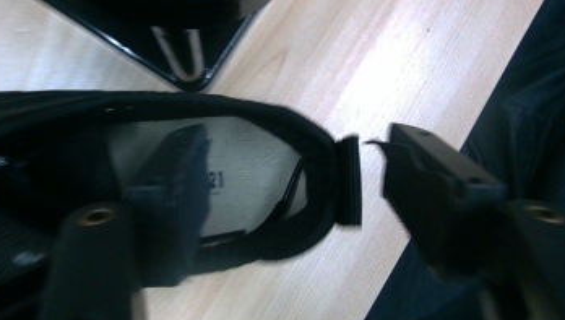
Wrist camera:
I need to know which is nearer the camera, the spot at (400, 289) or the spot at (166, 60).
spot at (166, 60)

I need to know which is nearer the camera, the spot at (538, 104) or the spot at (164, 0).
spot at (164, 0)

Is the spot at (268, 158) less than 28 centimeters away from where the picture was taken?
yep

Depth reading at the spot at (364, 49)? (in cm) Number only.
21.9

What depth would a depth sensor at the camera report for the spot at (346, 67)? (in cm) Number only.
21.7

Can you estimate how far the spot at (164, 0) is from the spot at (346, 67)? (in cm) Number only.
14.0

